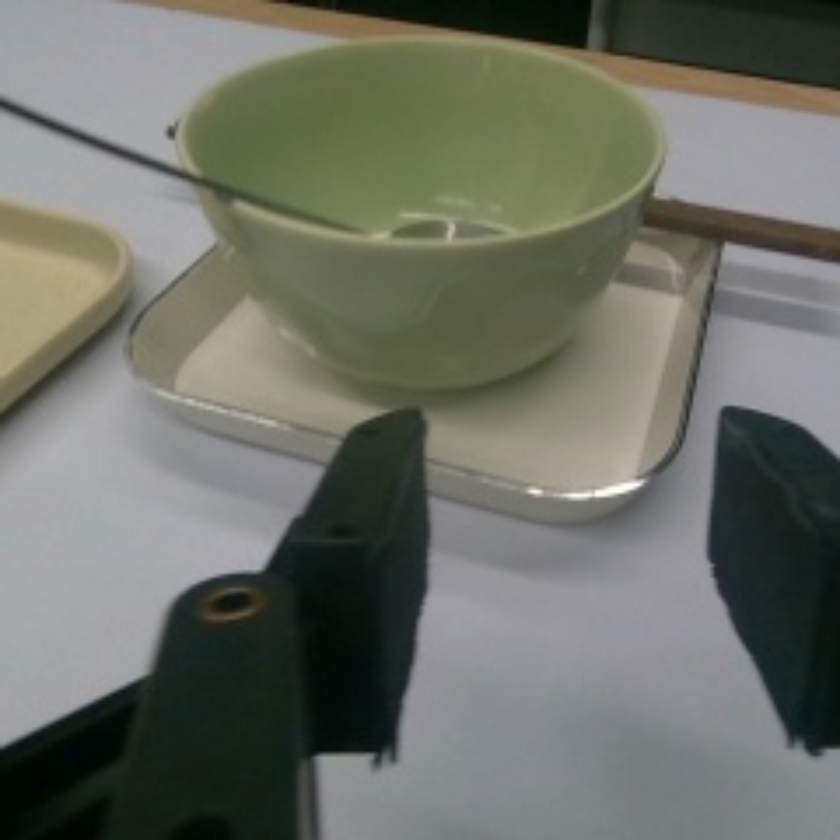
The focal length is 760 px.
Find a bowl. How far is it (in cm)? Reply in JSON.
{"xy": [386, 131], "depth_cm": 24.2}
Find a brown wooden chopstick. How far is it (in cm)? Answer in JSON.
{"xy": [792, 236], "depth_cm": 24.2}
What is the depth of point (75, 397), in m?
0.213
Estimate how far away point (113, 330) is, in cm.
23.4
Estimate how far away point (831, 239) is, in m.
0.241
